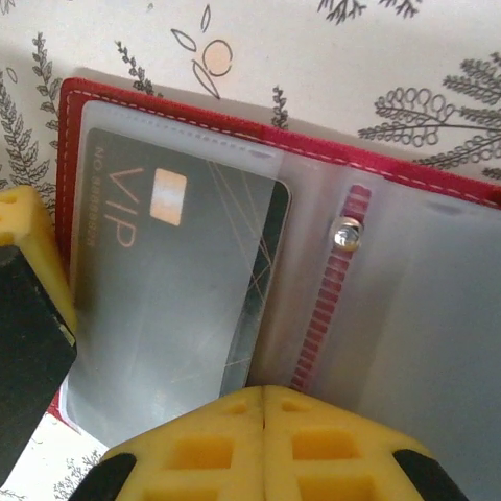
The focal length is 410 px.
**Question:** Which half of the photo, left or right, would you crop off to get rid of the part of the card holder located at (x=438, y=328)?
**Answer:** right

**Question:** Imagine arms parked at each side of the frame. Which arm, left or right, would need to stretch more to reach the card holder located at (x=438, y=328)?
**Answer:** left

